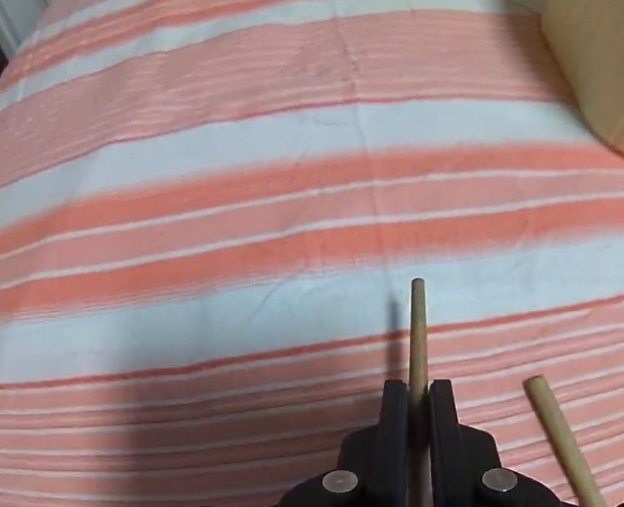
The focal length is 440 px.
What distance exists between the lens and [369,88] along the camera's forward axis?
0.200 meters

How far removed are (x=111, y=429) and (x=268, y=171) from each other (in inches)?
4.67

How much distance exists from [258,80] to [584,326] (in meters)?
0.186

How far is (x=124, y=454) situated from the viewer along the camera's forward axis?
0.139m

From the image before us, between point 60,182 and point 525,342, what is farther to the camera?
point 60,182

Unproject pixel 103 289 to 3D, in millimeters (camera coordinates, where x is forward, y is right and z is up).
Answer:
(168, -87, -13)

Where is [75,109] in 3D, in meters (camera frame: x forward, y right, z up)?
(0.227, -0.145, 0.084)

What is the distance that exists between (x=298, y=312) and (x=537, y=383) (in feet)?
0.281

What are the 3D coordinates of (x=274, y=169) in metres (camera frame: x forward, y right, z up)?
(0.183, -0.016, 0.035)

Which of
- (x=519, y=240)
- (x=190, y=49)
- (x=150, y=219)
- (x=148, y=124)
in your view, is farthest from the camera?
(x=190, y=49)

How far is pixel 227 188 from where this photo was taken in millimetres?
181

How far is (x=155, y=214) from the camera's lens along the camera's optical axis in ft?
0.592

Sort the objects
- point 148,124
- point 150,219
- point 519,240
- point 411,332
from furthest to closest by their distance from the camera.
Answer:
point 148,124 → point 150,219 → point 519,240 → point 411,332

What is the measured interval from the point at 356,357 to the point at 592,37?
18.2 centimetres

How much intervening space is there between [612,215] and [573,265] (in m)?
0.035

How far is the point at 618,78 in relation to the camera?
15.0cm

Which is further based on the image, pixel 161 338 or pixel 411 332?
pixel 161 338

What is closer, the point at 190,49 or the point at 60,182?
the point at 60,182

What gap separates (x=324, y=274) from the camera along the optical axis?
0.159m

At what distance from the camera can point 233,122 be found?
19.9 cm

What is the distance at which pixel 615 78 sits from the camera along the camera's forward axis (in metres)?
0.151

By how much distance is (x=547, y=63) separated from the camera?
0.202 metres
